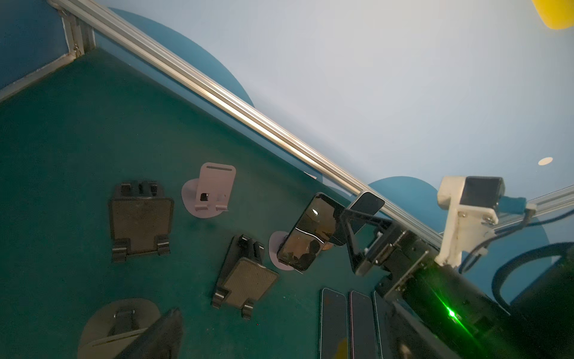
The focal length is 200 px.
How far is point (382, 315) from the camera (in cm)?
51.9
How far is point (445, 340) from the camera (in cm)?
16.2
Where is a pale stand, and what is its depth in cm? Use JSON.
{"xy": [214, 189], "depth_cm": 34.5}
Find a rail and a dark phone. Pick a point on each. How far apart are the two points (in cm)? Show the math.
Rail: pixel (248, 114), depth ~ 46.1 cm
Dark phone: pixel (307, 232), depth ~ 35.3 cm
Gap in the image plane ~ 26.5 cm
Depth gap = 46.1 - 35.3 = 10.8 cm
Total distance = sqrt(gap in the image plane**2 + depth gap**2) = sqrt(26.5**2 + 10.8**2) = 28.6 cm
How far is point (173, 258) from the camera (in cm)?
32.6
